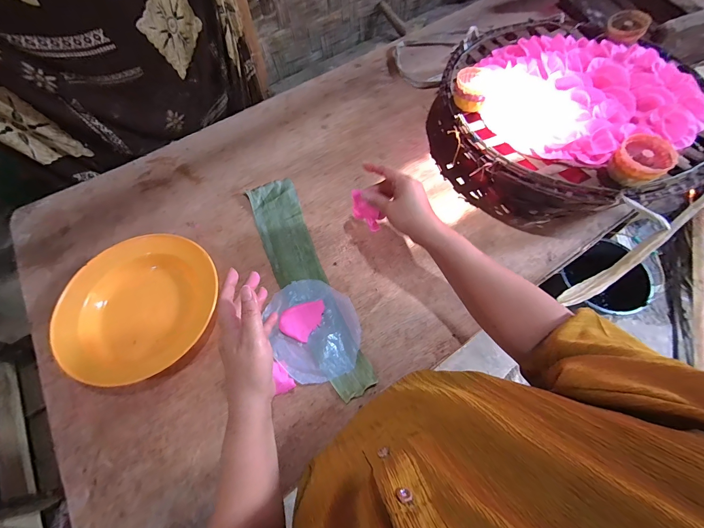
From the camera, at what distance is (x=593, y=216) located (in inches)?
19.91

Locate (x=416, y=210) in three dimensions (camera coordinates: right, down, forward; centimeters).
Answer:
(8.2, -6.8, 39.3)

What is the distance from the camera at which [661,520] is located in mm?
152

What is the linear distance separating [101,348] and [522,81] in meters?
0.767

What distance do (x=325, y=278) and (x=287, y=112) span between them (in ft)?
1.328

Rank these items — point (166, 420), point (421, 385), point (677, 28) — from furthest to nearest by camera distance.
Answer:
point (677, 28) → point (166, 420) → point (421, 385)

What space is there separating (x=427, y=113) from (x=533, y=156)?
24.4 cm

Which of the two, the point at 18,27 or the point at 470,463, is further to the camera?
the point at 18,27

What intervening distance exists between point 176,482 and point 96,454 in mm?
111

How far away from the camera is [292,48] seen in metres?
0.791

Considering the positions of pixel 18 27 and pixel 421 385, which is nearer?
pixel 421 385

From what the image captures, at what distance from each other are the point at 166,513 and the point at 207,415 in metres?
0.103

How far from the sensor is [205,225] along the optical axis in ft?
1.767

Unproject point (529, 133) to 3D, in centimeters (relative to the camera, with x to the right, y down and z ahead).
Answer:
(27.4, -20.1, 47.5)

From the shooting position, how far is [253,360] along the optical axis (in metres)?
0.287

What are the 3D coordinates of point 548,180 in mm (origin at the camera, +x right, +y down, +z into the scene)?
(276, -117, 433)

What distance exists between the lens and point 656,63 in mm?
503

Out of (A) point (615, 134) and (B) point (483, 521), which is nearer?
(B) point (483, 521)

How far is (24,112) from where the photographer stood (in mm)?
483

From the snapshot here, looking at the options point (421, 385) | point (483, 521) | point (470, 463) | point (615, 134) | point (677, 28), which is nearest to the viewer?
point (483, 521)

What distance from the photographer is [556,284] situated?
1.211 metres

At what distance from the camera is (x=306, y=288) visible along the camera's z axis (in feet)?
1.546

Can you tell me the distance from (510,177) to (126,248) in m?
0.589
